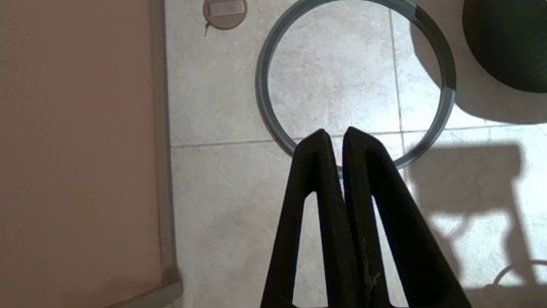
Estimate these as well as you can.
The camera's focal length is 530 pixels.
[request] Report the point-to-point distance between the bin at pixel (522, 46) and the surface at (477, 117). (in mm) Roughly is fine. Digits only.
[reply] 117
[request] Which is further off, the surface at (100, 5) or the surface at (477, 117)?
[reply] surface at (477, 117)
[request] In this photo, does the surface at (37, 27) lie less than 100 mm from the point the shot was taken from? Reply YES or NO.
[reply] NO.
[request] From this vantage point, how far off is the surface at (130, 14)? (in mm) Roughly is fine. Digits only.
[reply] 570
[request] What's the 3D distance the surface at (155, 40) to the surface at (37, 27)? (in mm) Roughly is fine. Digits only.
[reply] 295
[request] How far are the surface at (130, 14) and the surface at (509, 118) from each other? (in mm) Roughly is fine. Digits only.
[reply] 485
